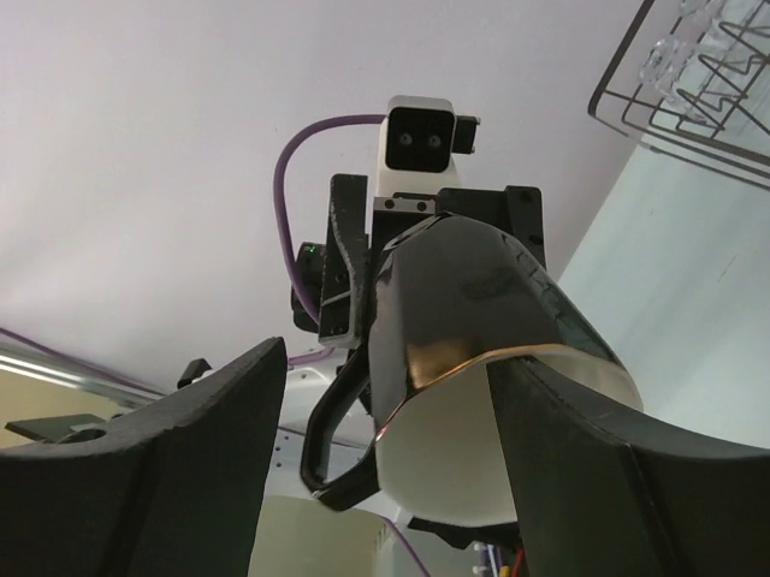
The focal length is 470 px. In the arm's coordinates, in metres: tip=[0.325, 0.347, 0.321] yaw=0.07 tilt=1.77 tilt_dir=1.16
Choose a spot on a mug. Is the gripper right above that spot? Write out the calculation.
Mug: at (463, 299)
Spot straight below the gripper: (393, 347)
Gap right in the image ~ 0.022 m
Gap up in the image ~ 0.007 m
Image right, in the arm's axes = (cos(yaw), sin(yaw)) = (cos(0.07), sin(0.07)) = (0.998, 0.070)
Image up, in the arm's axes = (-sin(yaw), cos(yaw)) = (-0.070, 0.998)
Move = gap right * image right + gap up * image up = 0.022 * (0.998, 0.070) + 0.007 * (-0.070, 0.998) = (0.021, 0.009) m
Target = tip + move = (0.325, 0.347) + (0.021, 0.009) = (0.346, 0.356) m
Distance to move = sqrt(0.021**2 + 0.009**2) = 0.023 m
Lined up (within 0.02 m)? 0.023 >= 0.02, so no
